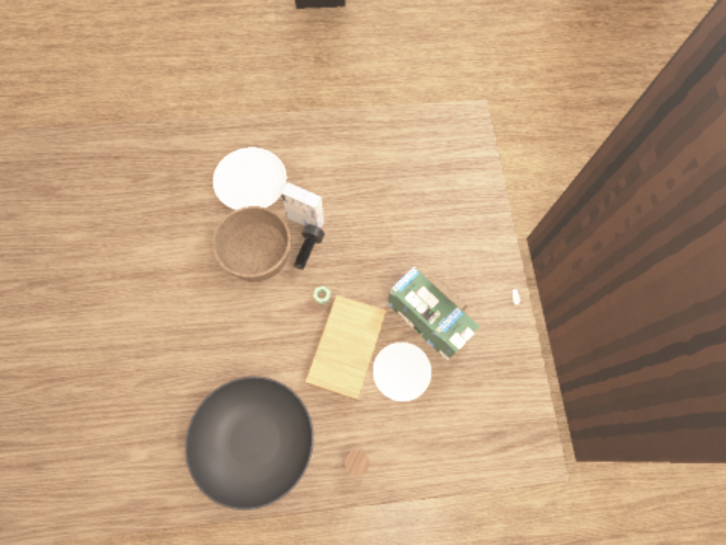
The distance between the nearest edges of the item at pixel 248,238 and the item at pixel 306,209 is 0.7 inches.
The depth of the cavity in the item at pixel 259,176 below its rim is 0.3 inches.
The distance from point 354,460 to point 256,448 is 6.0 inches.
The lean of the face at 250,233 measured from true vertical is 89°.
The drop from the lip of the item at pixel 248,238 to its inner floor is 1.7 inches.
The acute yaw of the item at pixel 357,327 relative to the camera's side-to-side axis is 72°.
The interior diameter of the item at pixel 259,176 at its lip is 5.0 inches.
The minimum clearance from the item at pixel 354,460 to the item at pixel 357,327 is 2.9 inches.
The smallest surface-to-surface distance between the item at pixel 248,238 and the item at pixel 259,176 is 0.6 inches.
